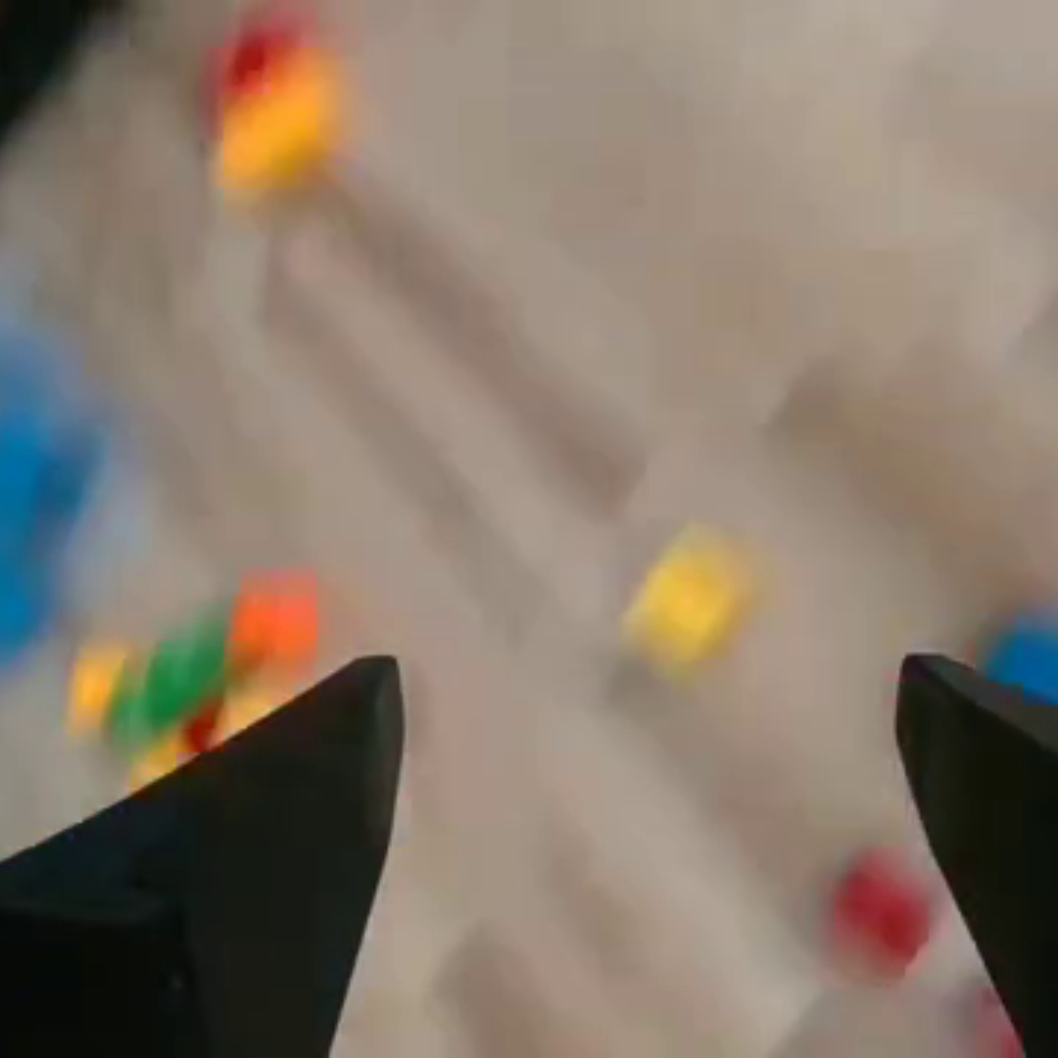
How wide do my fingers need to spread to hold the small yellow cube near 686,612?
40mm

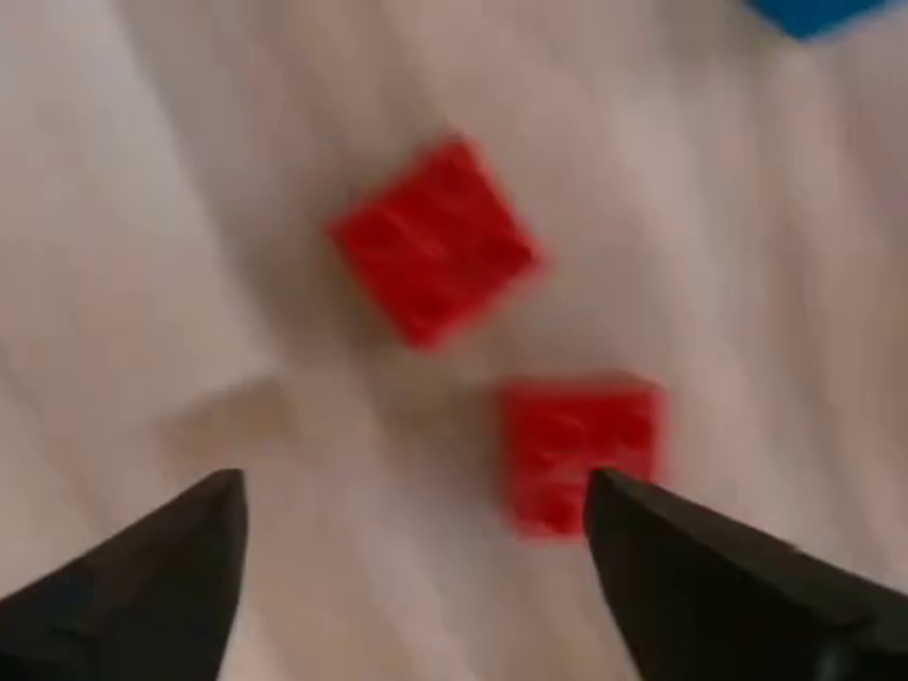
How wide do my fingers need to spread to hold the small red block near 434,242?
31mm

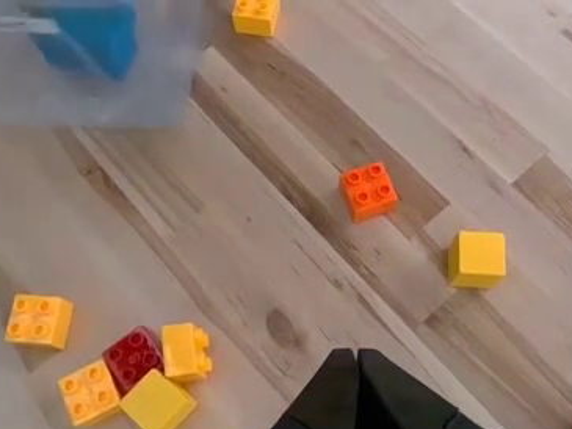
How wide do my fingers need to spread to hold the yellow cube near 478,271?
35mm

